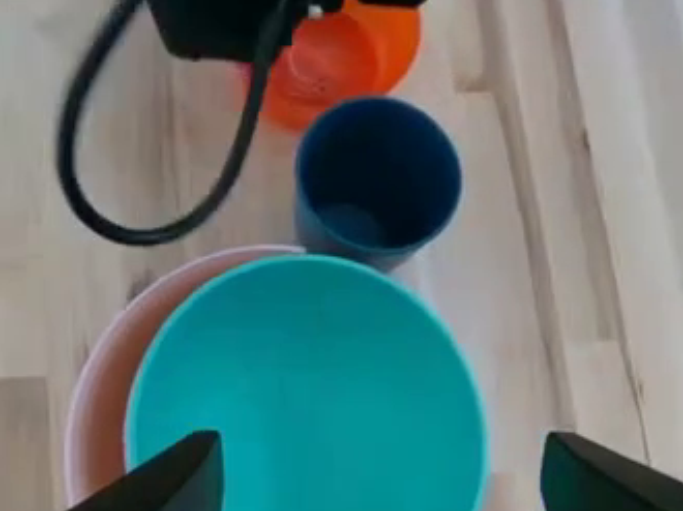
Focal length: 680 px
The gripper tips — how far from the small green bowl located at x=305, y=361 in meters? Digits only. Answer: 0.222
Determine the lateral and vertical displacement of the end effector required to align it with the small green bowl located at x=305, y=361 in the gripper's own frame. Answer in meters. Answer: left 0.019 and down 0.063
